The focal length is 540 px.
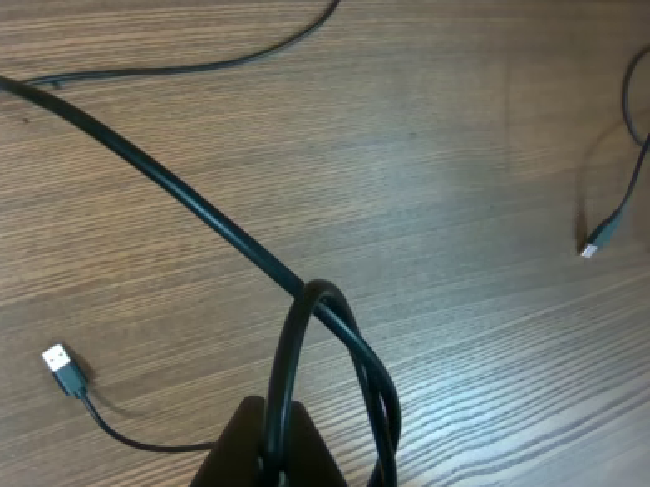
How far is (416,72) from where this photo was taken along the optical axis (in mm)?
404

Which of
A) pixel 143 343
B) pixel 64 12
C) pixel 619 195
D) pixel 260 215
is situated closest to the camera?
pixel 64 12

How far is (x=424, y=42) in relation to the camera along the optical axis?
15.92 inches

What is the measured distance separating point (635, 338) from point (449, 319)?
0.798 ft

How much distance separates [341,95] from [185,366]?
8.36 inches

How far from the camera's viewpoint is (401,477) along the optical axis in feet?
1.46

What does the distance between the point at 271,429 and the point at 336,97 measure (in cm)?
32.6

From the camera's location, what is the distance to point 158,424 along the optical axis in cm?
34.3

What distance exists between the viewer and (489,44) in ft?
1.42

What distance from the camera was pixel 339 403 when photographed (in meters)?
0.41

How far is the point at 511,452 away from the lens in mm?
502

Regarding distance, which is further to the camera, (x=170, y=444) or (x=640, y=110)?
(x=640, y=110)

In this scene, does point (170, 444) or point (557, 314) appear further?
point (557, 314)

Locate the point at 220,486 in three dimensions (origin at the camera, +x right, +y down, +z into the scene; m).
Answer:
(-0.012, 0.028, 0.063)

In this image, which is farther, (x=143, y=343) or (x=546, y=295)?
(x=546, y=295)

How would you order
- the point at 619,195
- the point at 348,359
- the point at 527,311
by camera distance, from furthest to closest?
the point at 619,195 > the point at 527,311 > the point at 348,359

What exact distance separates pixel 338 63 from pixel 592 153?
0.883 feet

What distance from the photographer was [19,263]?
0.961 feet

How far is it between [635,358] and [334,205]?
1.262ft

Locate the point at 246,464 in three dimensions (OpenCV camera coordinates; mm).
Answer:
(-10, 28, 68)

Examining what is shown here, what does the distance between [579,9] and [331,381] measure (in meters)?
0.38

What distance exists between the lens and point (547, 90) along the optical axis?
0.47 metres

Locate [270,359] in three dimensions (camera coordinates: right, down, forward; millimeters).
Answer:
(-39, 81, 375)
